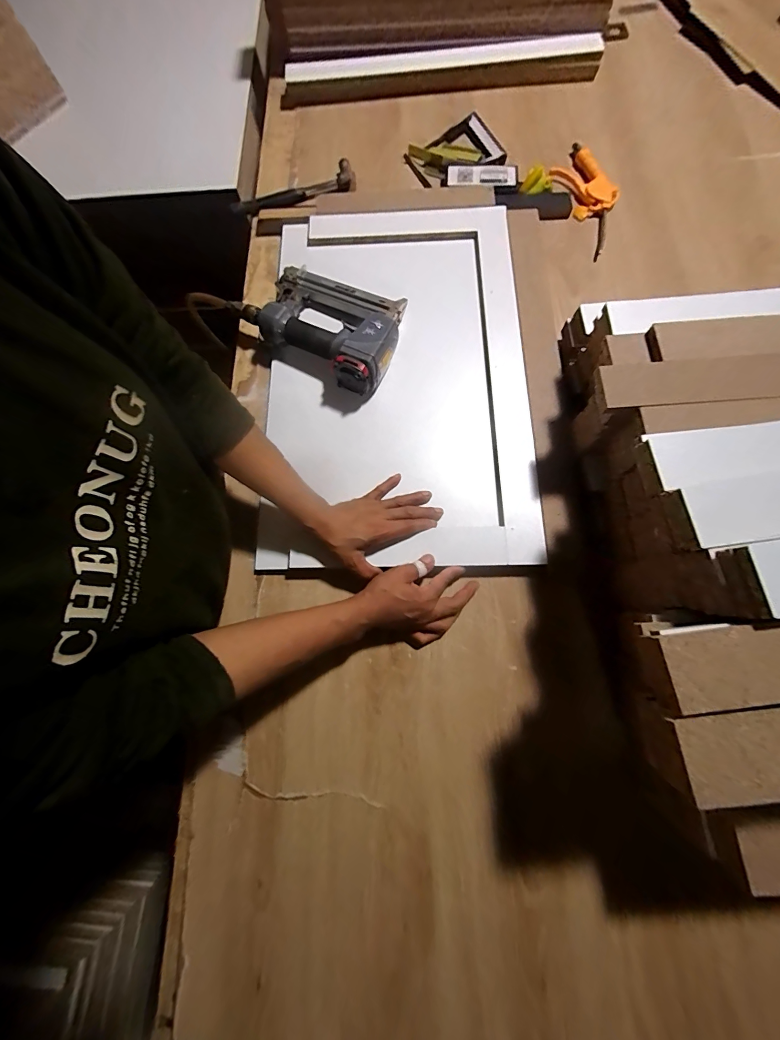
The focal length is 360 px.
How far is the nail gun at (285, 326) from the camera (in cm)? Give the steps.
Edge pixels: (239, 309), (386, 372)
Actual span across the view ~ 23.9 cm
Span in pixels = sqrt((386 - 239)**2 + (372 - 309)**2) = 160 px
Depth = focal length * actual span / span in pixels = 360 * 23.9 / 160 = 53.8 cm
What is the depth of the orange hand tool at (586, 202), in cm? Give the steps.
Edge pixels: (550, 168), (598, 259)
Actual span across the view ~ 17.6 cm
Span in pixels = sqrt((598 - 550)**2 + (259 - 168)**2) = 103 px
Depth = focal length * actual span / span in pixels = 360 * 17.6 / 103 = 61.5 cm
